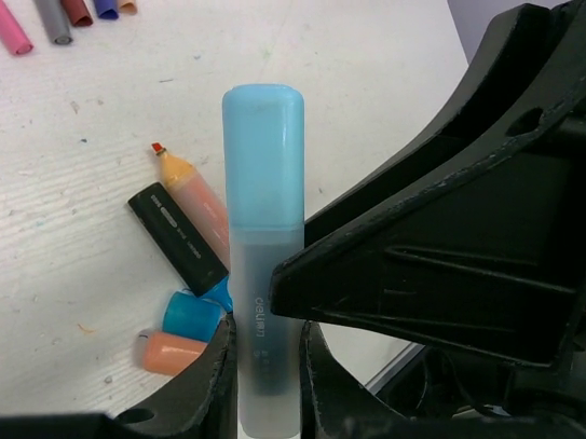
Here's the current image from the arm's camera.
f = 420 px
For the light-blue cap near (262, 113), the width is 2.3 centimeters.
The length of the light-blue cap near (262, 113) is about 4.1 centimeters.
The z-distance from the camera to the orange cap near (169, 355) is 24.3 centimeters.
